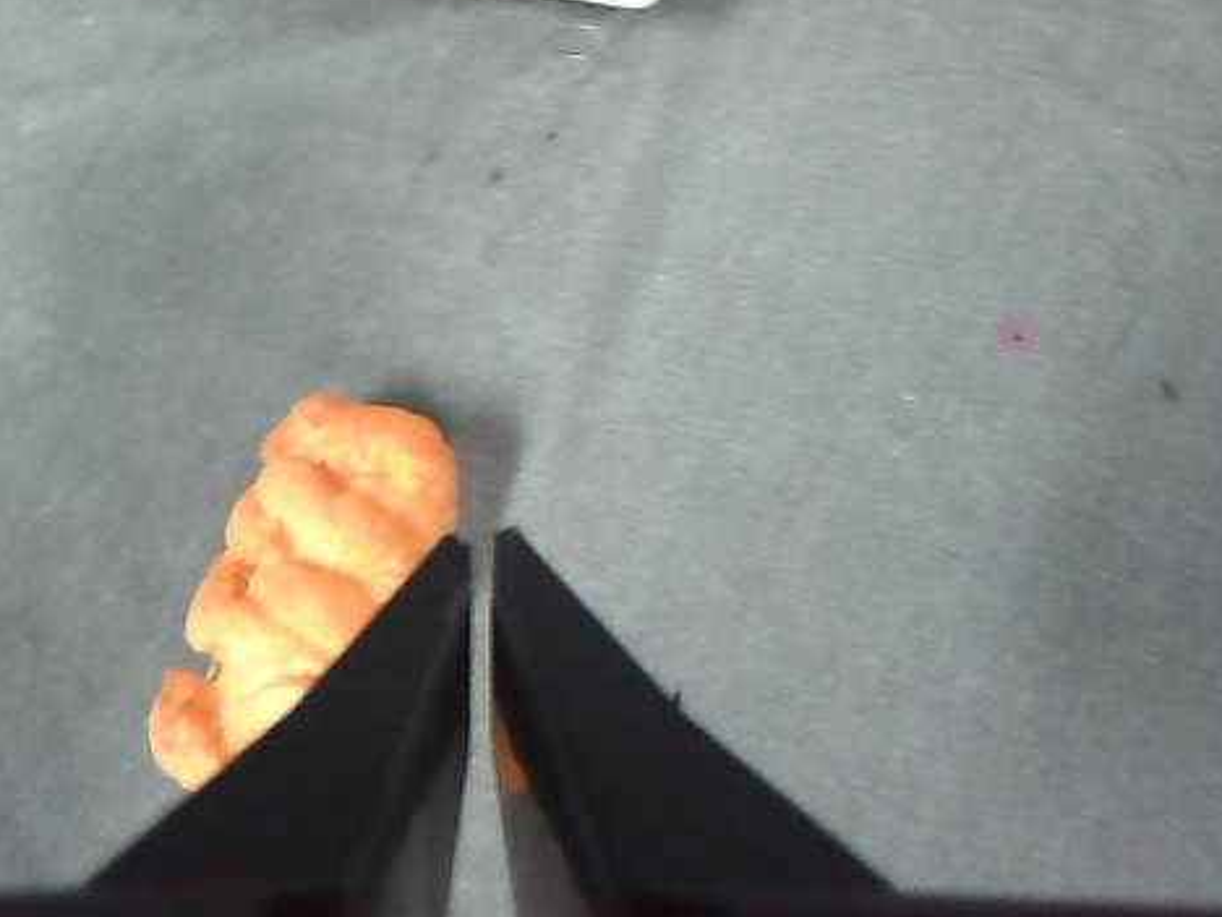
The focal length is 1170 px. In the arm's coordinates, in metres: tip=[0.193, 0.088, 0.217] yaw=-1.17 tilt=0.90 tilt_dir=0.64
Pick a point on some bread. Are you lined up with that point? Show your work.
Bread: pixel (304, 581)
Where the gripper would land if it went straight down: (697, 776)
Offset right in the image: about -0.090 m
Offset up in the image: about 0.042 m
Image right, in the arm's axes = (cos(yaw), sin(yaw)) = (cos(-1.17), sin(-1.17)) = (0.390, -0.921)
Image up, in the arm's axes = (-sin(yaw), cos(yaw)) = (0.921, 0.390)
Move = offset right * image right + offset up * image up = -0.090 * (0.390, -0.921) + 0.042 * (0.921, 0.390) = (0.004, 0.099) m
Goal = tip + move = (0.193, 0.088) + (0.004, 0.099) = (0.197, 0.187) m
Distance to move = sqrt(0.004^2 + 0.099^2) = 0.099 m
Lined up (within 0.02 m)? 0.099 >= 0.02, so no
